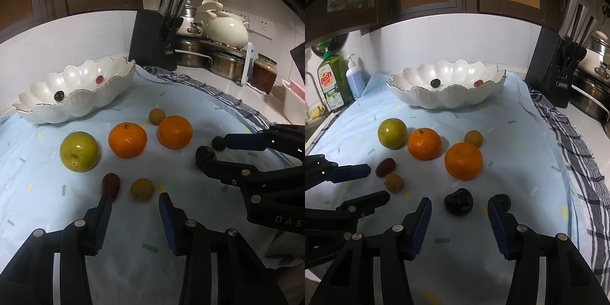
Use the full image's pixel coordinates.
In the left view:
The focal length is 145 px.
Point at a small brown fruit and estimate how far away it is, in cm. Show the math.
Position in the image: (143, 188)
Edge pixels: (130, 189), (154, 189)
Apparent span = 154 - 130 = 24 px
True span ≈ 2.4 cm
Depth = focal length × true span / apparent span = 145 × 2.4 / 24 = 14.5 cm
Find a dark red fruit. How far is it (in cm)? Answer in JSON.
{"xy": [111, 185], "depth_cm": 14.1}
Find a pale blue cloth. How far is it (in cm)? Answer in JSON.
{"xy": [184, 93], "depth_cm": 26.0}
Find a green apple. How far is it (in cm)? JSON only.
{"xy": [79, 151], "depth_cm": 14.5}
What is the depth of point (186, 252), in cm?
6.3
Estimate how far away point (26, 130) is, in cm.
24.5
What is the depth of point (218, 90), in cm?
29.5
